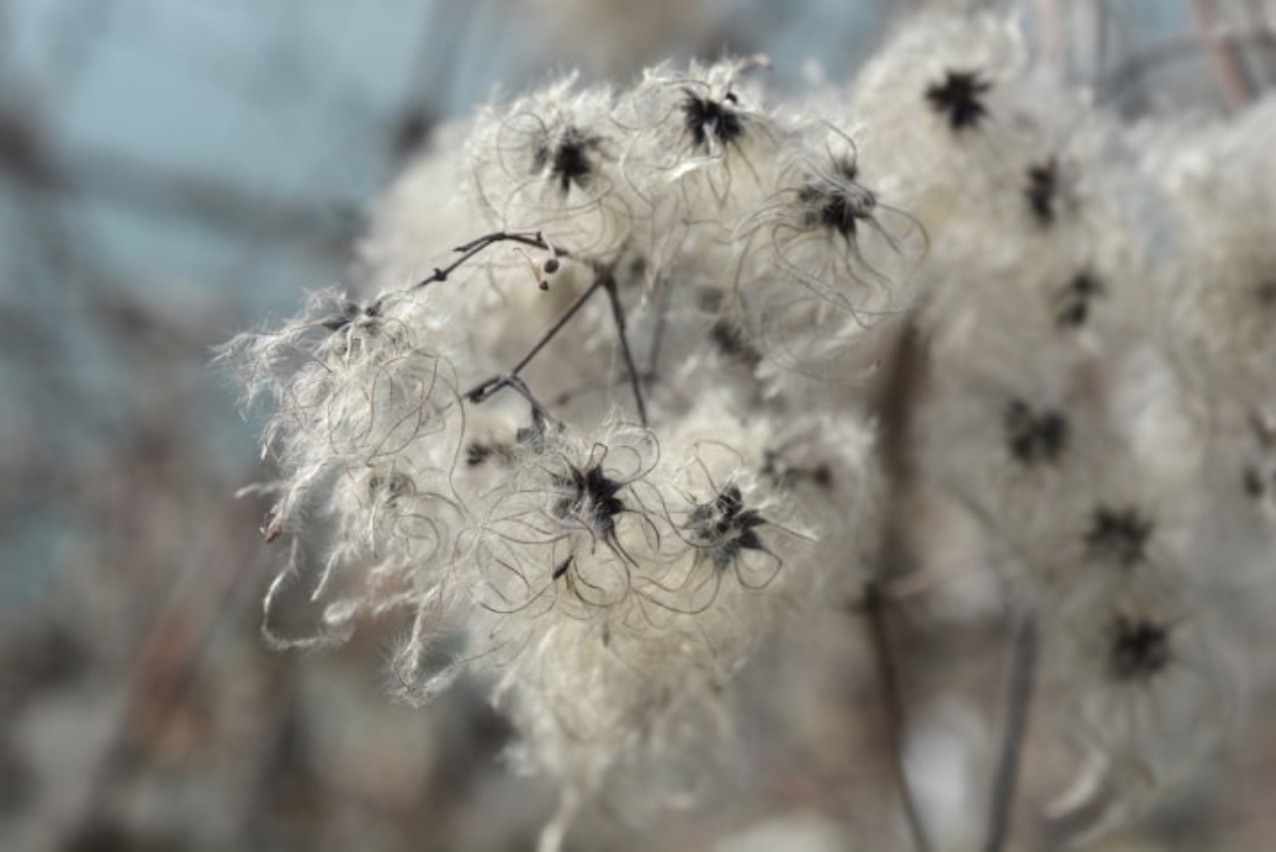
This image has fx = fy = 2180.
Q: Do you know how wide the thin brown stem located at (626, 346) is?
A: 0.1 centimetres
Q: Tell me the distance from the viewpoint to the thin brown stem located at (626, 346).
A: 30.5 centimetres
